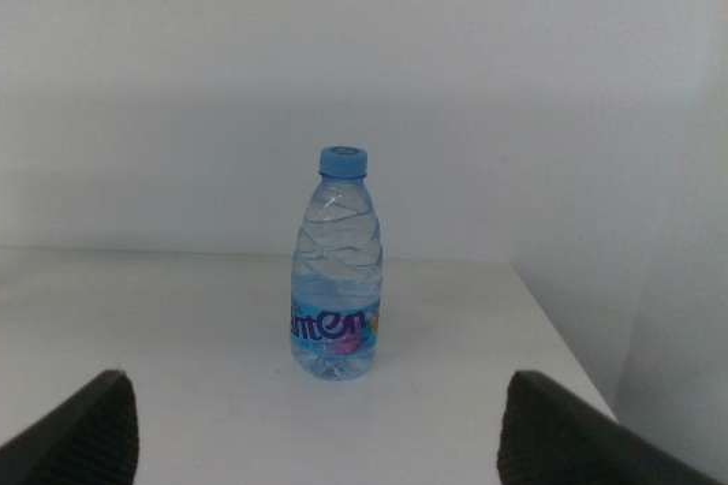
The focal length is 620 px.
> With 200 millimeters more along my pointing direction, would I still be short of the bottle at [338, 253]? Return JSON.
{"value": true}
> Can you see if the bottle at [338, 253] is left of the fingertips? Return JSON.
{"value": false}
